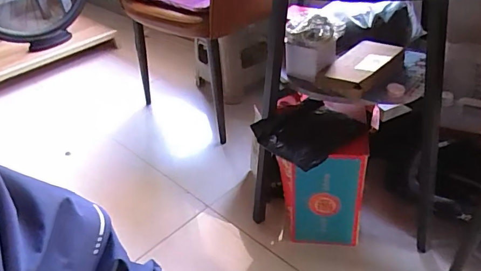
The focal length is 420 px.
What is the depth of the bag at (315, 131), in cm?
93.9
